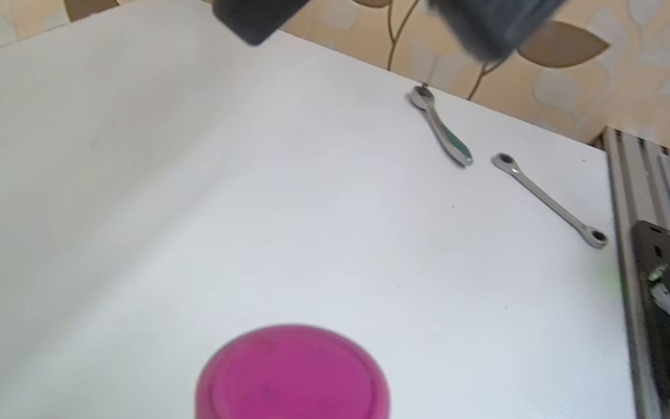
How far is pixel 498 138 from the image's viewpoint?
549mm

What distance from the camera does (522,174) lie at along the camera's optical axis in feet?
1.608

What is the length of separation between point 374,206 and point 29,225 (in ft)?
0.954

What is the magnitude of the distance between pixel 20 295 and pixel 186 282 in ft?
0.358

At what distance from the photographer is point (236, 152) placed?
0.425 metres

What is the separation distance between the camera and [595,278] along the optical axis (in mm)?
406

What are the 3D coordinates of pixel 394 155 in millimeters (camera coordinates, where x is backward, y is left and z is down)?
(-477, -63, -56)

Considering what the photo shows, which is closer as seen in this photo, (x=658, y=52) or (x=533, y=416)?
(x=533, y=416)

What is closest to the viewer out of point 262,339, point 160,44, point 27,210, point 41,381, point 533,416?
point 262,339

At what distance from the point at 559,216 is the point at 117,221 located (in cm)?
42.2

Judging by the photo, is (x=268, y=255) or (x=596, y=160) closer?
(x=268, y=255)

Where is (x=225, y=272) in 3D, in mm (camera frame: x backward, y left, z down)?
(-320, 84, 45)

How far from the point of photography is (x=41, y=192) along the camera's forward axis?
0.333 metres

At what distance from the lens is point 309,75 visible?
570 mm

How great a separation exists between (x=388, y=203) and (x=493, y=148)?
0.187 metres

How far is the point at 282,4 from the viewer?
130 millimetres

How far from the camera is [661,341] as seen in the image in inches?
13.99

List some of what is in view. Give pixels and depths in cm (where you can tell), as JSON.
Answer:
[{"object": "wrench", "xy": [548, 200], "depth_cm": 46.9}, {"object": "green-handled ratchet", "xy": [443, 133], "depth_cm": 51.5}, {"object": "flat magenta lid", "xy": [289, 398]}]
